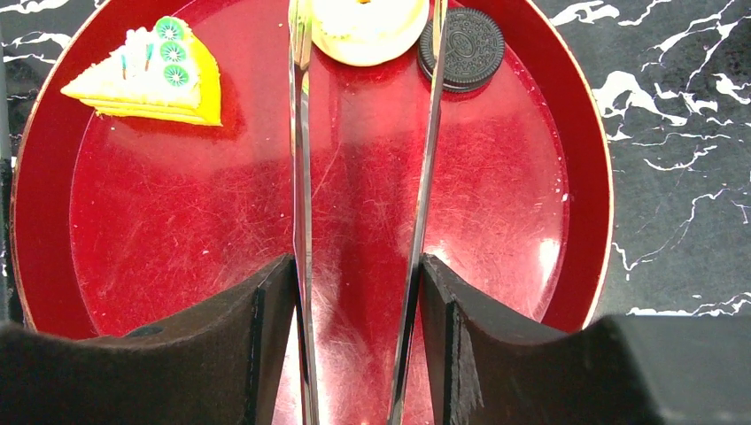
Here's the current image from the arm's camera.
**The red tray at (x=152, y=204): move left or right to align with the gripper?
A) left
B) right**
B)

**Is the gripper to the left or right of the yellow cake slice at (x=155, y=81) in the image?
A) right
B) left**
A)

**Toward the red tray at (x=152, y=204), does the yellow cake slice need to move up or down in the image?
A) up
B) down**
B)

